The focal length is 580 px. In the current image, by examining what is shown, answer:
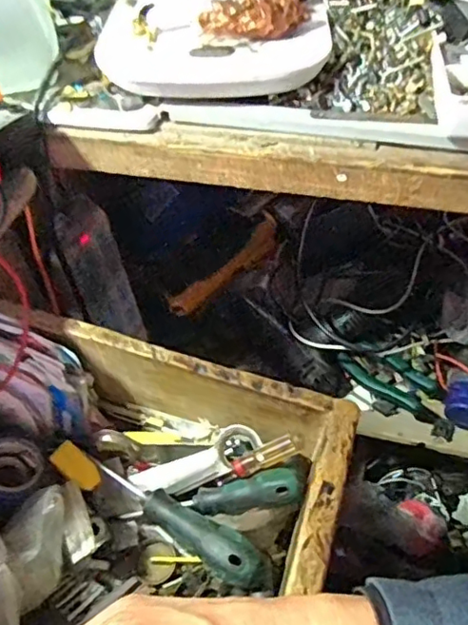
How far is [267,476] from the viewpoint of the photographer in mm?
410

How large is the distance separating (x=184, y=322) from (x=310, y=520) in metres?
0.441

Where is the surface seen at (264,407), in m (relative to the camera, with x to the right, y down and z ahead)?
(0.022, 0.067, 0.413)

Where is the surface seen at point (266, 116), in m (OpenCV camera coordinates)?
(0.023, -0.136, 0.398)

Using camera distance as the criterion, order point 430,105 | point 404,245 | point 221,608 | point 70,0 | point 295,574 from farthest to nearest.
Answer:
point 404,245 > point 70,0 > point 430,105 > point 295,574 > point 221,608

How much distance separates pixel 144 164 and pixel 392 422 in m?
0.440

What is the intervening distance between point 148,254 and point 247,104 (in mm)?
365

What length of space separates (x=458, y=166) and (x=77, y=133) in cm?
26.4

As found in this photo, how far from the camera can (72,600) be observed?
0.417m

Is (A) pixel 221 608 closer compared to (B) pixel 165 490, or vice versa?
(A) pixel 221 608

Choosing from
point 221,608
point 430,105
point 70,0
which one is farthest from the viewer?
point 70,0

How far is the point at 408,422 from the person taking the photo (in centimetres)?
68.7

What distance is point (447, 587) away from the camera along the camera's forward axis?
0.975 feet

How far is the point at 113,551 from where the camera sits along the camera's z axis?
440 mm

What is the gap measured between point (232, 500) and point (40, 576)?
14.0 centimetres

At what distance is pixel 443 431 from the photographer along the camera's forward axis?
67.8 cm

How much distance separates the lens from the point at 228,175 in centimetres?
40.9

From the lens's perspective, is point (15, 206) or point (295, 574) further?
point (15, 206)

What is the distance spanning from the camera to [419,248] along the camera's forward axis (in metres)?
0.721

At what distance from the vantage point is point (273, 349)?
71.3 cm

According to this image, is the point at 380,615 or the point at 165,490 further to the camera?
the point at 165,490

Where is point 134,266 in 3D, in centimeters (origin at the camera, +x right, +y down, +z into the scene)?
(-12.7, -5.9, 73.4)

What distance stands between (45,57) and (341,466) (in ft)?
1.181
